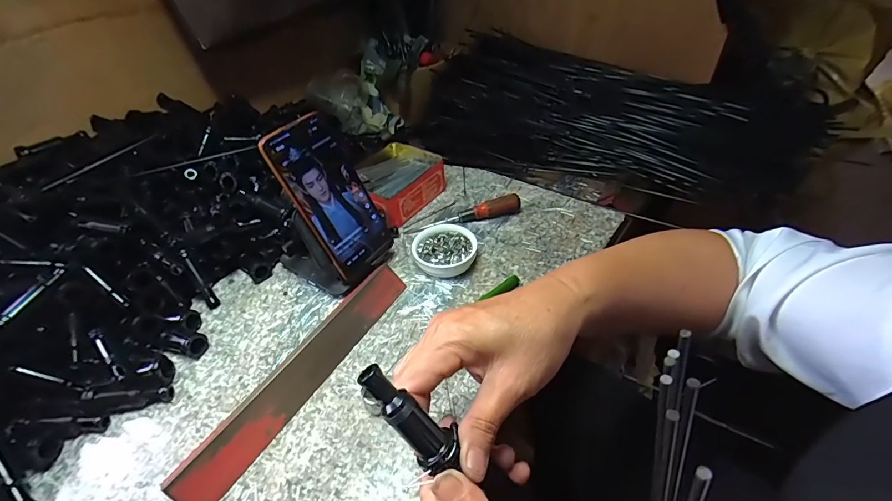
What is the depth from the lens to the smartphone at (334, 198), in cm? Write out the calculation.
Edge pixels: (288, 123), (377, 265)
Real size across the view ≈ 17.4 cm
Apparent size = √((377 - 288)² + (265 - 123)²) = 168 px
Focal length ≈ 410 px
Depth = focal length · real size / apparent size = 410 · 17.4 / 168 = 42.5 cm
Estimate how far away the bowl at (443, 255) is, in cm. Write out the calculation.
Edge pixels: (410, 251), (477, 251)
Real size across the view ≈ 7.7 cm
Apparent size = 477 - 410 = 67 px
Depth = focal length · real size / apparent size = 410 · 7.7 / 67 = 47.1 cm
